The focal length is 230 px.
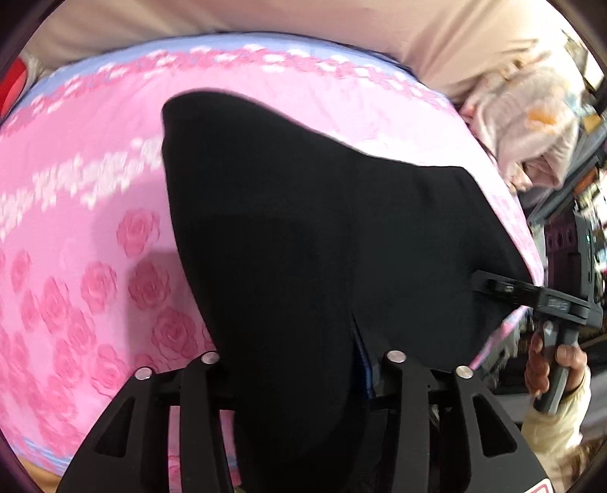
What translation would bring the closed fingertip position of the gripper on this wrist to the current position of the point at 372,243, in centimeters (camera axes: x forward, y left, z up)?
(2.4, -4.6, 4.2)

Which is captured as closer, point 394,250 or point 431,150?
point 394,250

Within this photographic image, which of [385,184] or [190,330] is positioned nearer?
[190,330]

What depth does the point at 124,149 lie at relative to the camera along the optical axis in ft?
0.51

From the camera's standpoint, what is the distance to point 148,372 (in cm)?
6.3

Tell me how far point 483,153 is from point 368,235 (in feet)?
1.92

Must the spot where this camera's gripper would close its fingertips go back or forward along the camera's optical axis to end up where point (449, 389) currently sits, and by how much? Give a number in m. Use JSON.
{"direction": "back", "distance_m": 0.073}

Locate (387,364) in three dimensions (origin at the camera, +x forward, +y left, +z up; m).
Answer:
(0.072, -0.029, -0.038)

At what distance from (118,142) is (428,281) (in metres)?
0.31

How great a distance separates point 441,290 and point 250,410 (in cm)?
16.1

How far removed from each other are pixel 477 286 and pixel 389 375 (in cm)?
16.5

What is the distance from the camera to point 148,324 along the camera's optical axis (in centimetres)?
11.6

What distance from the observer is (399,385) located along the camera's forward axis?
6.1 centimetres

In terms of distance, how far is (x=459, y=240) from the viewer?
0.18 meters

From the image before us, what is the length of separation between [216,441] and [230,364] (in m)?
0.03

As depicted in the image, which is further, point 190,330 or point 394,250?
point 394,250

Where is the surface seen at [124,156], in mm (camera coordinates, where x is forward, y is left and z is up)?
(153, 165, 90)

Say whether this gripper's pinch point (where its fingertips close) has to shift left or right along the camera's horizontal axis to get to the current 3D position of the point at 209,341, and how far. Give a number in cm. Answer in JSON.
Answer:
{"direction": "left", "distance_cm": 5.7}

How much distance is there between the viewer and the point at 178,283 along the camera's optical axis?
5.24 inches

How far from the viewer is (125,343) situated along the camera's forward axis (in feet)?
0.35

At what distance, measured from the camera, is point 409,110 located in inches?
14.34

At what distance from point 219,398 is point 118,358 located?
0.10 metres

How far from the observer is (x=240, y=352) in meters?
0.07

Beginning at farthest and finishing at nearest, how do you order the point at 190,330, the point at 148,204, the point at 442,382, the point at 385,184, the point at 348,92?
the point at 348,92
the point at 385,184
the point at 148,204
the point at 190,330
the point at 442,382

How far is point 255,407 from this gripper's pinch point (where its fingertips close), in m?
0.07

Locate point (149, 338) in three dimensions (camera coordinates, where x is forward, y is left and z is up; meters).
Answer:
(0.113, 0.094, -0.051)

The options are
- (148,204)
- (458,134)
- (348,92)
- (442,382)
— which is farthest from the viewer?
(458,134)
